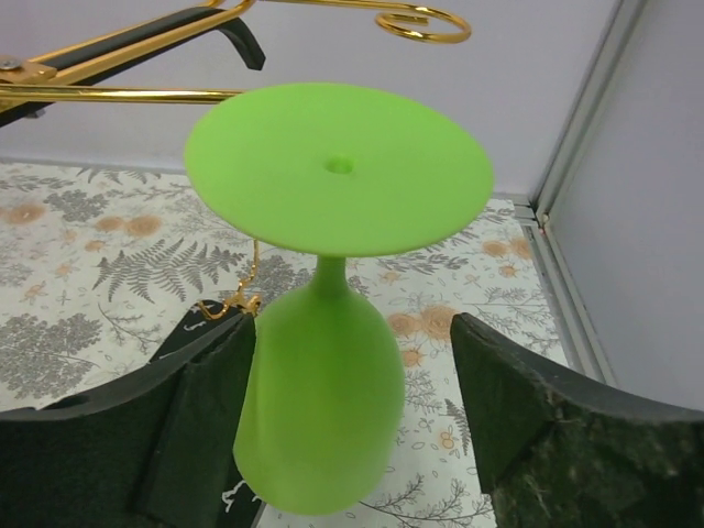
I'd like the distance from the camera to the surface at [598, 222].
513 millimetres
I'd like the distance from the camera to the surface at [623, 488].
58 millimetres
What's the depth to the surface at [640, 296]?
433 millimetres
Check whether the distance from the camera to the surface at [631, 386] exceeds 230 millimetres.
Yes
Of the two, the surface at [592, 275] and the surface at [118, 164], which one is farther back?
The surface at [118, 164]
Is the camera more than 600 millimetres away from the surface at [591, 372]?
No
